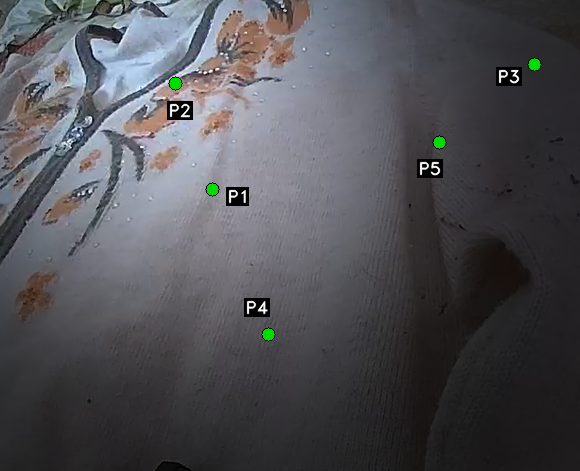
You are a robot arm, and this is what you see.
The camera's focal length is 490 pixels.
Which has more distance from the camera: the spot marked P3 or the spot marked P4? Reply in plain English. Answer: The farther one is the spot marked P3.
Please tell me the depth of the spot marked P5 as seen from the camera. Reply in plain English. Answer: Depth: 150 millimetres.
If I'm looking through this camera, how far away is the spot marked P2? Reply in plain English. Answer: Roughly 248 millimetres.
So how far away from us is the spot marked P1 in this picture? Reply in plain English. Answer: The spot marked P1 sits about 169 millimetres away.
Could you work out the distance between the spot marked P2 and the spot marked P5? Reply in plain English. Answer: 155 millimetres or so.
